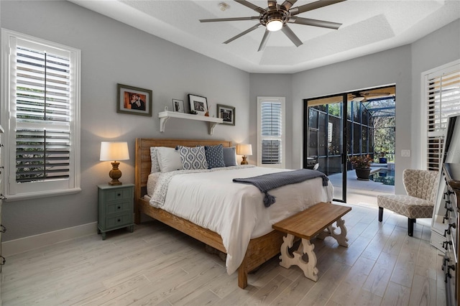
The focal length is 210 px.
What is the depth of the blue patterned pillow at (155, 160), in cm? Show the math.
Edges: (154, 146), (155, 172)
True size ≈ 39.5 cm
Size in the image = √((155 - 154)² + (172 - 146)²) = 26 px
Distance from the camera = focal length · true size / size in the image = 210 · 39.5 / 26 = 319.0 cm
